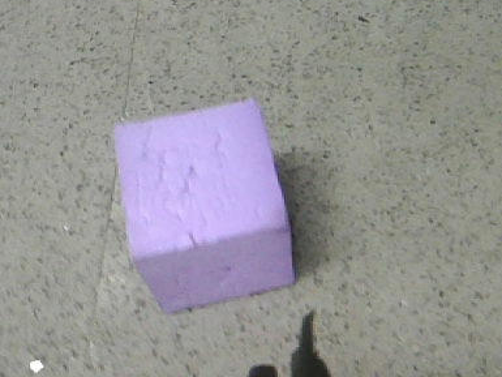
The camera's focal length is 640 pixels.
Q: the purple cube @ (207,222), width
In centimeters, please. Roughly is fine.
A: 6
